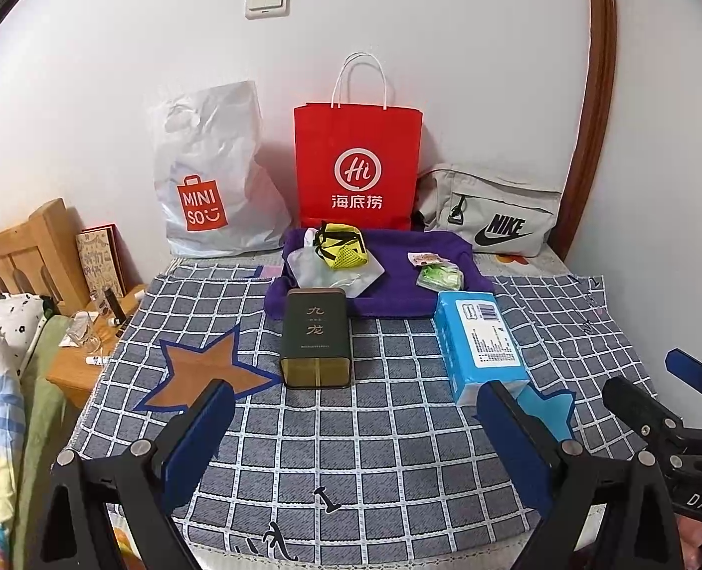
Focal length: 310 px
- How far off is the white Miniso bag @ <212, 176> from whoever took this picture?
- 43.8 cm
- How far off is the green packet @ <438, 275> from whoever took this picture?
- 50.5 cm
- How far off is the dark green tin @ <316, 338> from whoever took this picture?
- 34.0 cm
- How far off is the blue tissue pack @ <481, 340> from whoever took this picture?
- 35.0 cm
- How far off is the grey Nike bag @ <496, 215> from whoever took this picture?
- 57.3 cm
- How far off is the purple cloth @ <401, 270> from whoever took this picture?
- 55.1 cm
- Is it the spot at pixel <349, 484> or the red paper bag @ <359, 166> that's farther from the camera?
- the red paper bag @ <359, 166>
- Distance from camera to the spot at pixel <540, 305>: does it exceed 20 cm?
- yes
